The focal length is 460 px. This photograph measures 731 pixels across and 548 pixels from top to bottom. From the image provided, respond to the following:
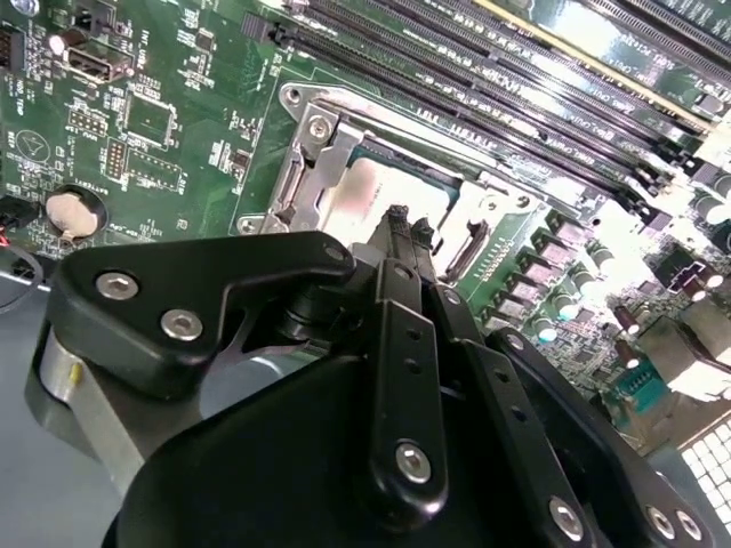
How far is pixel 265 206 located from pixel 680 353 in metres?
0.182

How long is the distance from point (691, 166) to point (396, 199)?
3.89 inches

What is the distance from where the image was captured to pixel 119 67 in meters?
0.147

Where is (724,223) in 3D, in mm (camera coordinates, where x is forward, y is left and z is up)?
(177, -143, 19)

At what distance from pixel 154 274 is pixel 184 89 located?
10.5cm

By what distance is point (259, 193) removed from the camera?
177 mm

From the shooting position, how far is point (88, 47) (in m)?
0.141

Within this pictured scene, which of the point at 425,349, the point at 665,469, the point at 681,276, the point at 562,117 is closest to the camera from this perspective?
the point at 425,349

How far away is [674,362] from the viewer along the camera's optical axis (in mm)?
189

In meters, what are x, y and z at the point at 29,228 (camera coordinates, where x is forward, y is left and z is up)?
(0.191, 0.142, 0.018)

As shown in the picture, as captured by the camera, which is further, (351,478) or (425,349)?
(425,349)

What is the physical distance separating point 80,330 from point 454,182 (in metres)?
0.131

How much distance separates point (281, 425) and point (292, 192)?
0.116 metres

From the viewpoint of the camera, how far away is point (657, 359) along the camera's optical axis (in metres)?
0.198

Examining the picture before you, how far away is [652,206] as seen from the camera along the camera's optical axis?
0.519 ft

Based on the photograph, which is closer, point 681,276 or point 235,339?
point 235,339

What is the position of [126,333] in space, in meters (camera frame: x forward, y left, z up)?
(0.066, 0.035, -0.009)

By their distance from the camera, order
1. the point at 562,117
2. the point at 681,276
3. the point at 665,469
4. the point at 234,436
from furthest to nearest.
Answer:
the point at 665,469 > the point at 681,276 > the point at 562,117 > the point at 234,436

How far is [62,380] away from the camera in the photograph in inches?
2.88

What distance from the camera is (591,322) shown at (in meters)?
0.208

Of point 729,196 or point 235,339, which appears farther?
point 729,196

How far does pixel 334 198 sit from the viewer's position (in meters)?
0.169
